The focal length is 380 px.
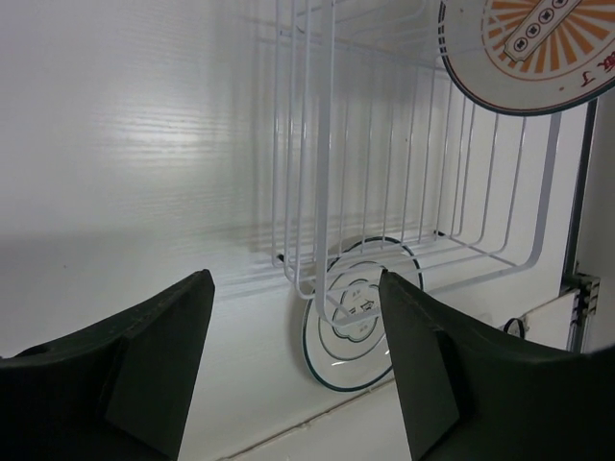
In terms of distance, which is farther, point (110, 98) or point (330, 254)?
point (330, 254)

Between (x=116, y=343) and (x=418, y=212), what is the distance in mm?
422

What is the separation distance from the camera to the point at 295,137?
13.57 inches

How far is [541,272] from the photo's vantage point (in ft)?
2.27

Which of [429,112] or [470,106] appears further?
[470,106]

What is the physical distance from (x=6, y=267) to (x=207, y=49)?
20.5 centimetres

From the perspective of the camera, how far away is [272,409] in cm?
38.5

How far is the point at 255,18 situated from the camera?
0.30 meters

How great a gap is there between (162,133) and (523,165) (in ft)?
1.77

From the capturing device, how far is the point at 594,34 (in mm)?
304

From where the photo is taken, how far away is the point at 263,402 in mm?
377

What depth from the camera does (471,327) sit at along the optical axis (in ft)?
0.28

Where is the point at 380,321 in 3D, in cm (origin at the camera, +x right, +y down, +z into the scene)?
(8.3, 10.9, 45.2)

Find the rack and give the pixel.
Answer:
(327,144)

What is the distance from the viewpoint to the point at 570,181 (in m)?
0.70

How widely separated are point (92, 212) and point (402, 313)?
0.24m

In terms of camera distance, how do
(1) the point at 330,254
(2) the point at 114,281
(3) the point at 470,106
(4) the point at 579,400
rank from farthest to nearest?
(3) the point at 470,106, (1) the point at 330,254, (2) the point at 114,281, (4) the point at 579,400

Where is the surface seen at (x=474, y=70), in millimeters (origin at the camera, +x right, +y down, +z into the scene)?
(160, -158, 367)
